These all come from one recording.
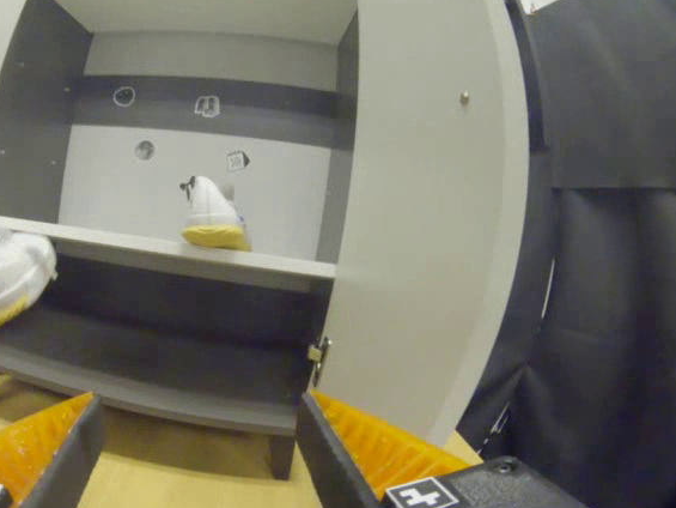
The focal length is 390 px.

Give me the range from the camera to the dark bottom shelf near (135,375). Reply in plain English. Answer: Somewhere near 40.5 cm.
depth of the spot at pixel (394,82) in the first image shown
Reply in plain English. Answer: I'd say 29.4 cm.
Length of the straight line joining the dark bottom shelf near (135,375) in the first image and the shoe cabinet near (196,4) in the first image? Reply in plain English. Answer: Around 64.8 cm, point to point.
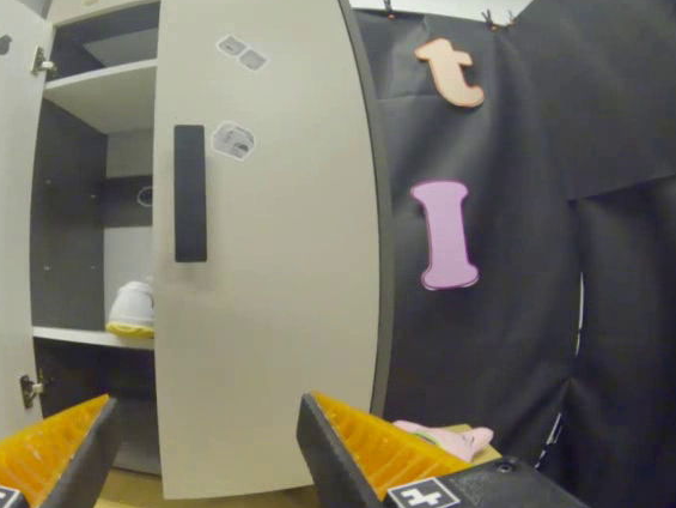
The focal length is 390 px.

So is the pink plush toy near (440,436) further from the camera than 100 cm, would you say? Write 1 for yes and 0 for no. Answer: 0
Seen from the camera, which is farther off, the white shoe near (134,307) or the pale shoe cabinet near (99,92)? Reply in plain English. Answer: I think the pale shoe cabinet.
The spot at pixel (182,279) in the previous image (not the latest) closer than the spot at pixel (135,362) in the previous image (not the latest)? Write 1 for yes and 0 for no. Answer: 0
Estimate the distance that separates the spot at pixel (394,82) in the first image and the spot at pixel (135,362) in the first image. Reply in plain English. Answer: That's roughly 47.8 cm.
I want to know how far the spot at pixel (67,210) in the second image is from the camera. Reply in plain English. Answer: Roughly 51.9 cm.
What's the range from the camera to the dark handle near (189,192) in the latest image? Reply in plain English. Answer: Approximately 37.1 cm.
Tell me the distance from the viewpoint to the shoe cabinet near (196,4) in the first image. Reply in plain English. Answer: 47.0 cm.
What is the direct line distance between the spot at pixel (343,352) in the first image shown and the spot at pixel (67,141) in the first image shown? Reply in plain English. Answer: About 61.0 cm.
